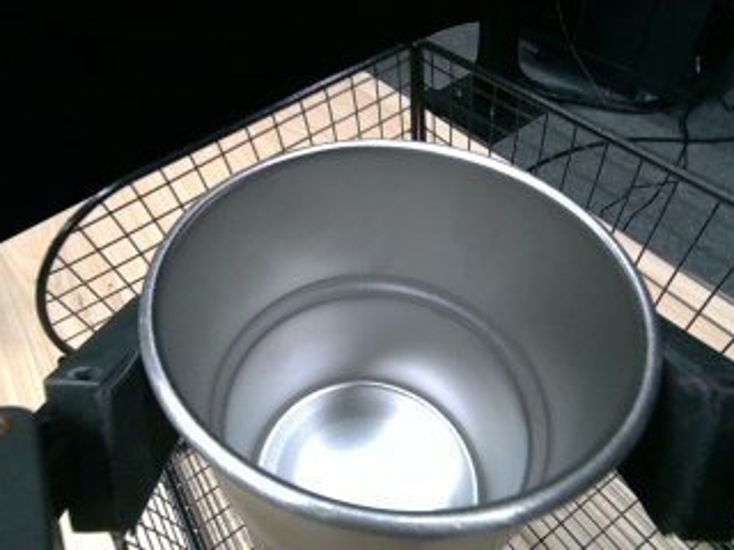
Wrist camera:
Of the surface at (200, 173) and the cup located at (395, 344), the lower depth value goes to the cup located at (395, 344).
By my estimate, the surface at (138, 496) is 2.8 in from the camera.
The estimated depth of the surface at (485, 303) from the camera is 4.1 in.
